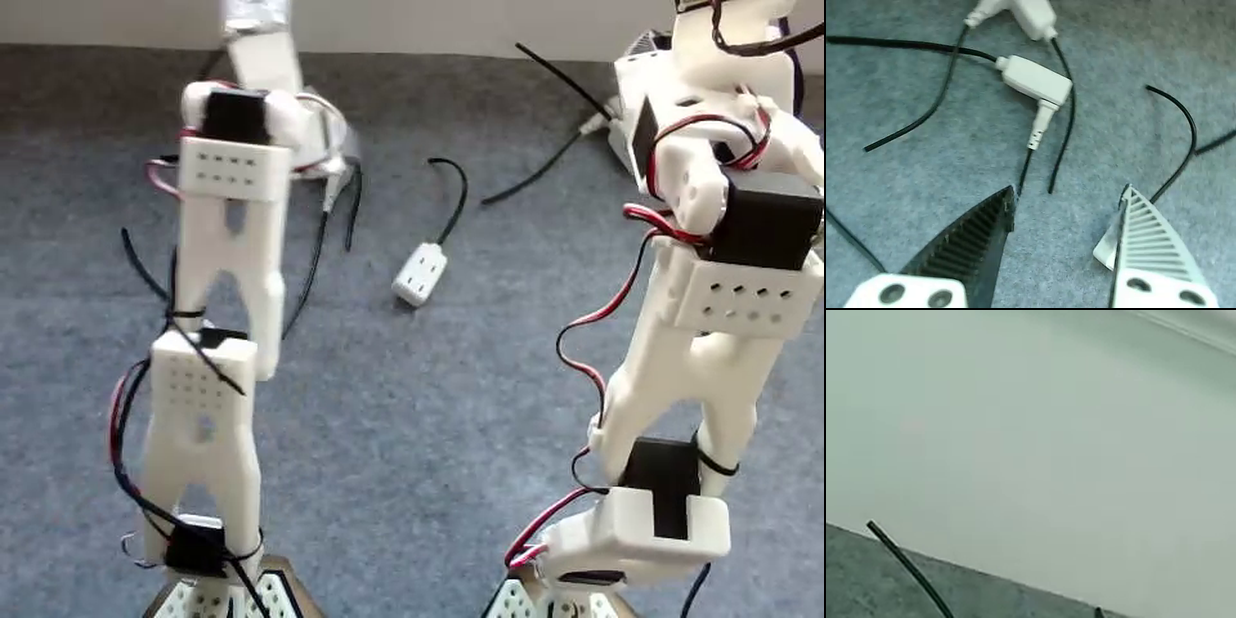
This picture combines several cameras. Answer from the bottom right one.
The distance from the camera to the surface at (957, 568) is 506 millimetres.
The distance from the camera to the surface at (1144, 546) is 485 millimetres.
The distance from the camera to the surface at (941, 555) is 505 millimetres.
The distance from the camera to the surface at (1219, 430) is 413 millimetres.
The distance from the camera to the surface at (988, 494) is 462 millimetres.
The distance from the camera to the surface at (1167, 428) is 415 millimetres.
